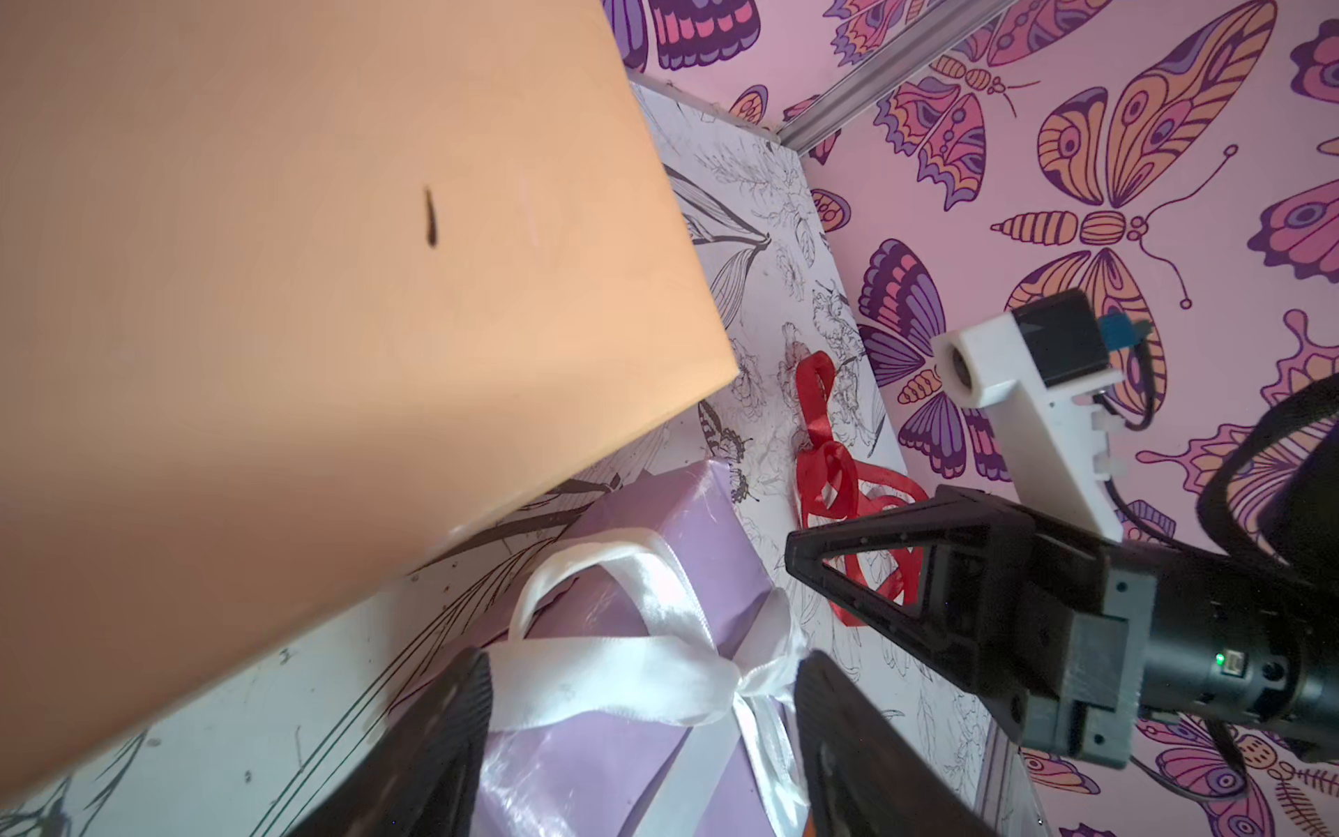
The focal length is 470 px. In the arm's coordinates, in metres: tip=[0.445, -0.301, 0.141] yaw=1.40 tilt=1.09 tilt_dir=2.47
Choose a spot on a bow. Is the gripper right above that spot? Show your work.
Bow: at (662, 678)
Going straight down, the gripper lands at: (424, 657)
Error right in the picture ≈ 0.035 m
Error up in the picture ≈ -0.003 m
Picture right, in the arm's axes = (cos(yaw), sin(yaw)) = (cos(1.40), sin(1.40)) = (0.170, 0.985)
Picture up, in the arm's axes = (-sin(yaw), cos(yaw)) = (-0.985, 0.170)
Move = error right * picture right + error up * picture up = 0.035 * (0.170, 0.985) + (-0.003) * (-0.985, 0.170) = (0.009, 0.034) m
New position = tip + move = (0.445, -0.301) + (0.009, 0.034) = (0.454, -0.267) m
Distance to move = sqrt(0.009^2 + 0.034^2) = 0.035 m
Lined up (within 0.02 m)? 0.035 >= 0.02, so no
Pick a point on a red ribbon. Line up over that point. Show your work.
Red ribbon: at (825, 466)
Going straight down, the gripper lands at: (424, 657)
Error right in the picture ≈ 0.294 m
Error up in the picture ≈ 0.130 m
Picture right, in the arm's axes = (cos(yaw), sin(yaw)) = (cos(1.40), sin(1.40)) = (0.170, 0.985)
Picture up, in the arm's axes = (-sin(yaw), cos(yaw)) = (-0.985, 0.170)
Move = error right * picture right + error up * picture up = 0.294 * (0.170, 0.985) + 0.130 * (-0.985, 0.170) = (-0.078, 0.312) m
New position = tip + move = (0.445, -0.301) + (-0.078, 0.312) = (0.367, 0.011) m
Distance to move = sqrt((-0.078)^2 + 0.312^2) = 0.322 m
Lined up already (within 0.02 m)? 0.322 >= 0.02, so no
